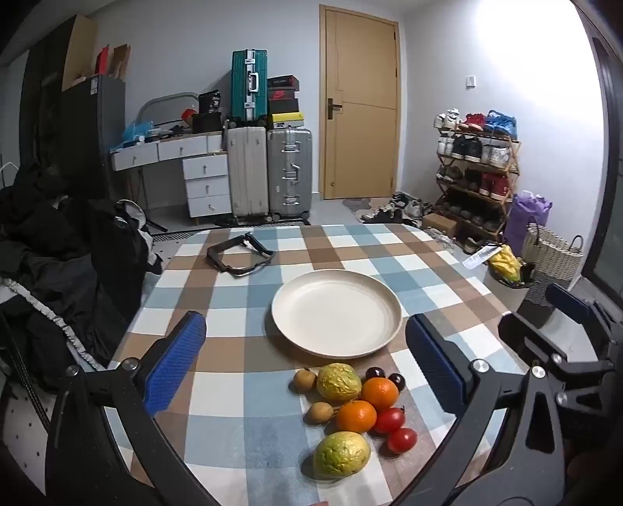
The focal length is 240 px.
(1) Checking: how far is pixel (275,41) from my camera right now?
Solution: 1.99 m
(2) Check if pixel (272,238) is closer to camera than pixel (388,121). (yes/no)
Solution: yes
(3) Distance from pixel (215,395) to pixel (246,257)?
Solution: 0.40 m
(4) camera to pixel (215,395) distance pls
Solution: 0.27 m
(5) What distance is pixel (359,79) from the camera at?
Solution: 2.38 m
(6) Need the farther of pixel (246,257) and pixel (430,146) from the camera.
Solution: pixel (430,146)
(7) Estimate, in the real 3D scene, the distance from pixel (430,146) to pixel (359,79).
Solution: 1.17 m
